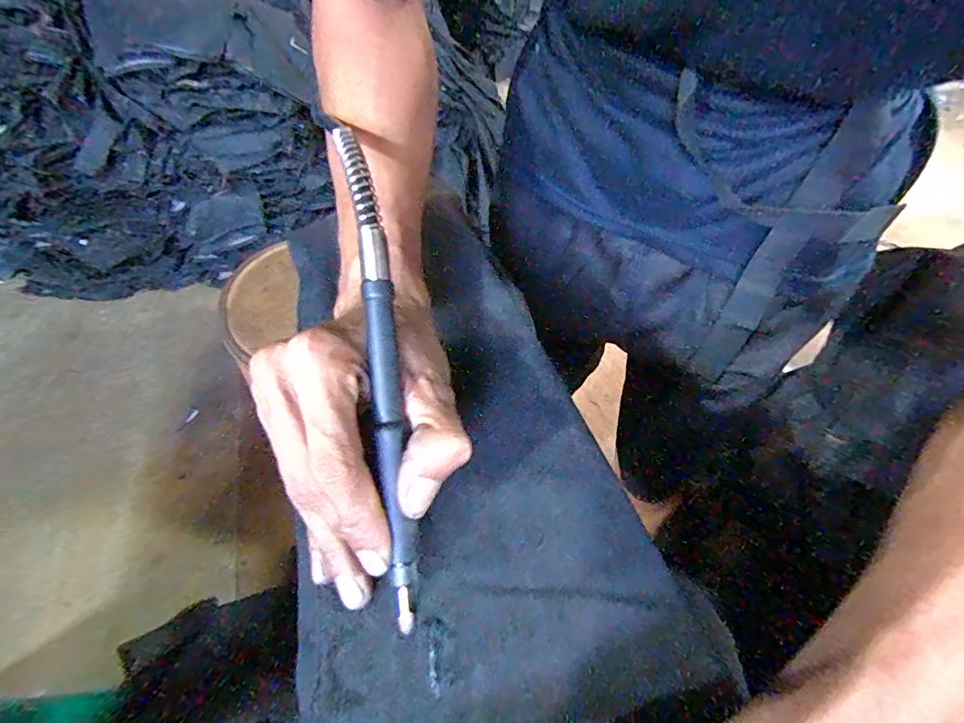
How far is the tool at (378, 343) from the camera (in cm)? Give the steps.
Edges: (335, 121), (411, 631)
Actual size across the line of sight ~ 23.1 cm
Apparent size = sqrt((411 - 335)**2 + (631 - 121)**2) = 516 px
Focal length ~ 480 px
Depth = focal length * actual size / apparent size = 480 * 23.1 / 516 = 21.5 cm
